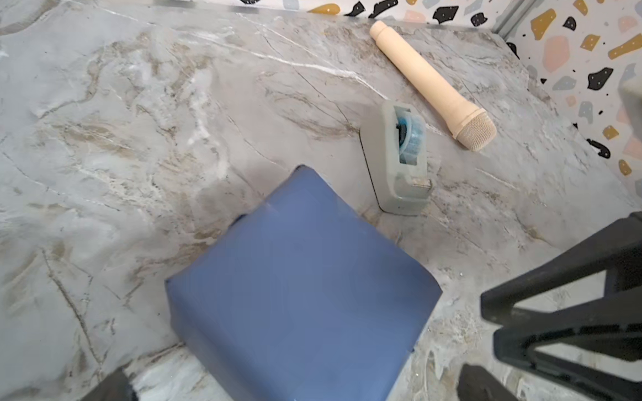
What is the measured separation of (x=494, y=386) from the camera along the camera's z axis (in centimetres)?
8.6

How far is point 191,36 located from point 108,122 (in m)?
0.159

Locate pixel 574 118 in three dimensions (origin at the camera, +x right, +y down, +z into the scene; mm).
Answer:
(479, -147, 731)

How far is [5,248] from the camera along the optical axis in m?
0.251

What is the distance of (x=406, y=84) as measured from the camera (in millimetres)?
544

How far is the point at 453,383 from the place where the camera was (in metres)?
0.334

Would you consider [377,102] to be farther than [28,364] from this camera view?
Yes

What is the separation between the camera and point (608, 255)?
0.585 feet

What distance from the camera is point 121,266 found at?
0.275 metres

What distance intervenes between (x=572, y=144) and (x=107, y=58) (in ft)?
2.261

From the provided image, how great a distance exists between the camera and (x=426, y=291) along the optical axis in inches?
10.49

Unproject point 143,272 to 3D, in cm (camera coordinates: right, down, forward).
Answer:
(-13.7, 5.1, 28.0)

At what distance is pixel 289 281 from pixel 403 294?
80 millimetres

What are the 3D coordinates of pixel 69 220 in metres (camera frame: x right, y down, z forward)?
(-0.196, 0.014, 0.277)

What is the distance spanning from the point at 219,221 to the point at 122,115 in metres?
0.138

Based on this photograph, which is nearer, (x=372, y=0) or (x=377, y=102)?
(x=377, y=102)

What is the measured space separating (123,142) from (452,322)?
1.132 feet

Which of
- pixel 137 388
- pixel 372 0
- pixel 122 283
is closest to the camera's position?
pixel 137 388

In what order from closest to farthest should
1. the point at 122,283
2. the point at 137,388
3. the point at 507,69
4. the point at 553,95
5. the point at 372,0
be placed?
the point at 137,388 → the point at 122,283 → the point at 372,0 → the point at 507,69 → the point at 553,95

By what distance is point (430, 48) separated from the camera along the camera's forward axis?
0.628 meters

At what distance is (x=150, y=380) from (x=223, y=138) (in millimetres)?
212

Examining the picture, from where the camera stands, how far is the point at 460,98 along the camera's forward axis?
0.499 meters

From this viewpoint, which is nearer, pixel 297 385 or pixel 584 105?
pixel 297 385
